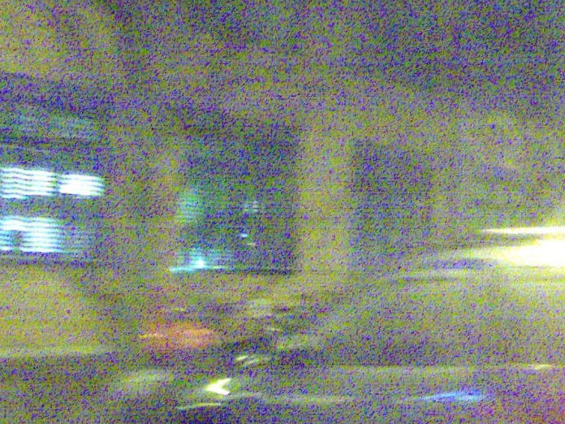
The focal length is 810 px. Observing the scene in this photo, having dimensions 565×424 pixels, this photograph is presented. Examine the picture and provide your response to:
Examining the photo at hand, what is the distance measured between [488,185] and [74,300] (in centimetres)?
991

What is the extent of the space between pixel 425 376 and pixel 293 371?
749mm

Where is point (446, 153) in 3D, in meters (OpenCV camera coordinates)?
(3.46, -1.18, 16.95)

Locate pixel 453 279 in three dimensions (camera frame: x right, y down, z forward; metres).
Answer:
(0.95, 0.36, 4.39)

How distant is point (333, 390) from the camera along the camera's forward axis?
439cm

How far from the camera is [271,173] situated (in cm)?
1424

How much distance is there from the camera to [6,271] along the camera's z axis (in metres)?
11.2

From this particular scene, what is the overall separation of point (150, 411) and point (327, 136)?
10.7 m

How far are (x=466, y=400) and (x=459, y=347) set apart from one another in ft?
0.91

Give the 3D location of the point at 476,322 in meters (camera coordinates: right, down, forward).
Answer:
(1.06, 0.58, 4.29)

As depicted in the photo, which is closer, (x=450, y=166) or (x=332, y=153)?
(x=332, y=153)

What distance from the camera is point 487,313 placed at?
424 centimetres

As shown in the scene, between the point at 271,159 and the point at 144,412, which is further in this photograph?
the point at 271,159

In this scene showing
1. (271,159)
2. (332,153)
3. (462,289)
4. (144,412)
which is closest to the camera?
(462,289)

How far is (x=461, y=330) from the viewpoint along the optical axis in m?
4.23

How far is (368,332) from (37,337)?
816 centimetres

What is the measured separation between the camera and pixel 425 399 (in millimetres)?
4227

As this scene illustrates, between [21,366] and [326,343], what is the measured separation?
641 centimetres

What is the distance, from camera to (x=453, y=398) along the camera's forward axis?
165 inches

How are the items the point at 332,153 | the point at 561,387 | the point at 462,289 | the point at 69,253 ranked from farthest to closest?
the point at 332,153 > the point at 69,253 > the point at 462,289 > the point at 561,387

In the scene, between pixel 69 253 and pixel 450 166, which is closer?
pixel 69 253

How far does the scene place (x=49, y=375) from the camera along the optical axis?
9355 mm

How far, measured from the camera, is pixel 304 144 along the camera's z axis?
14.6m
